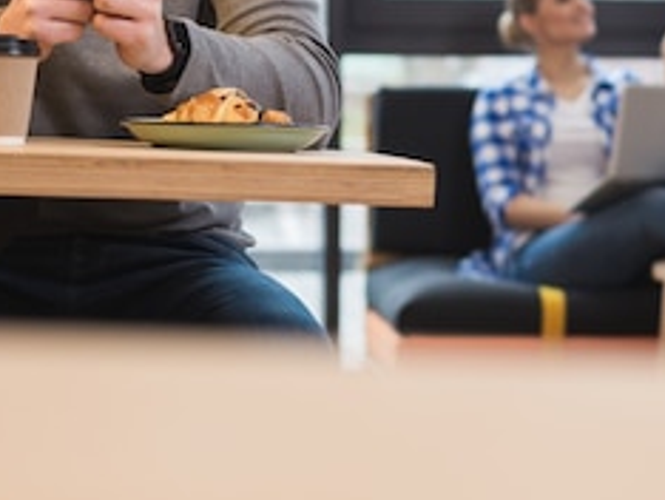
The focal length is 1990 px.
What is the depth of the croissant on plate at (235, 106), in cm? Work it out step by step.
Edges: (162, 119), (293, 119)
Physical span ≈ 11.9 cm
Span in the image = 293 - 162 = 131 px
Depth = focal length × physical span / span in the image = 1990 × 11.9 / 131 = 180.8 cm
